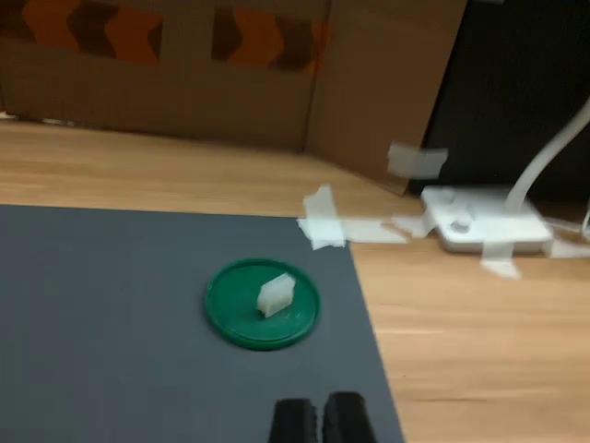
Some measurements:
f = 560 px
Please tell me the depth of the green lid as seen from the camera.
Roughly 41.2 centimeters from the viewpoint.

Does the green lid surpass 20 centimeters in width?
nope

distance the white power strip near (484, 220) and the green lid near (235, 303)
They're about 25.4 centimeters apart.

